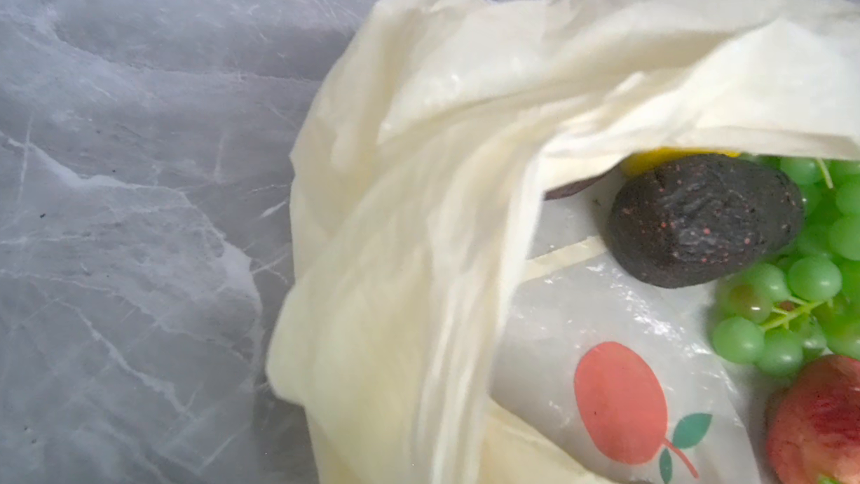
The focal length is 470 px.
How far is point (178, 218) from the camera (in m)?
0.181
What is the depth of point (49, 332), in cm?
15.6
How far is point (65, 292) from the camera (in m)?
0.162
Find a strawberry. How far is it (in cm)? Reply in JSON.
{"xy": [854, 464], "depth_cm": 15.8}
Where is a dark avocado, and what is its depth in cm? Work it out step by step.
Pixel: (710, 212)
Endpoints: (609, 248), (796, 185)
Apparent span = √((796 − 609)² + (248 − 185)²) = 197 px
True span ≈ 8.1 cm
Depth = focal length × true span ÷ apparent span = 470 × 8.1 ÷ 197 = 19.3 cm
